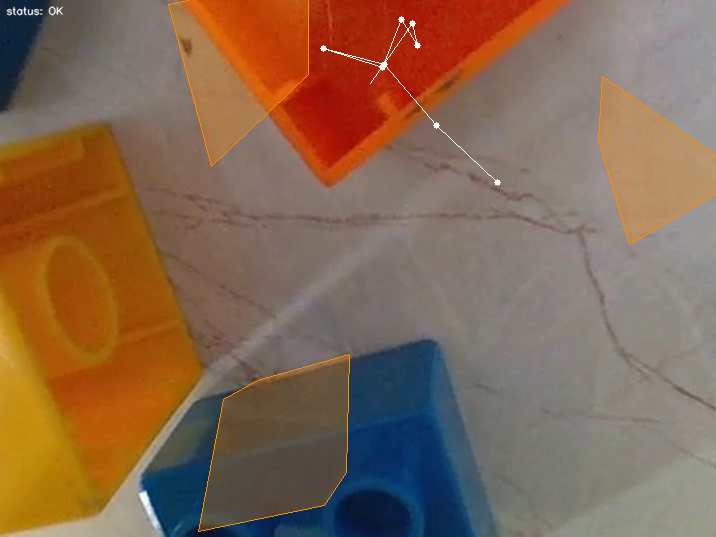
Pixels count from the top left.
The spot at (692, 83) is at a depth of 80 mm.
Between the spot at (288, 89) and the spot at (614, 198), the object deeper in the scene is the spot at (614, 198).
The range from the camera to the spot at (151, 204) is 90 mm.
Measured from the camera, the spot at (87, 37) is 85 mm away.
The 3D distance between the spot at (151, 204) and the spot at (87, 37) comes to 19 mm.
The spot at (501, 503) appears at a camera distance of 95 mm.
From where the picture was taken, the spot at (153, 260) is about 90 mm away.
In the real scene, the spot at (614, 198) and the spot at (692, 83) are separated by 13 mm, point to point.
